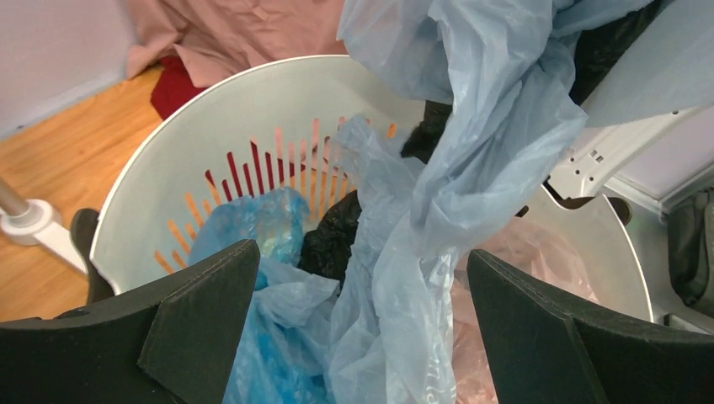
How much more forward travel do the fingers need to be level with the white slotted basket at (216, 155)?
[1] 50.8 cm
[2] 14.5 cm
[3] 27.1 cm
2
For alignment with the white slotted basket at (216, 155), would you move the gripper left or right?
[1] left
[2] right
1
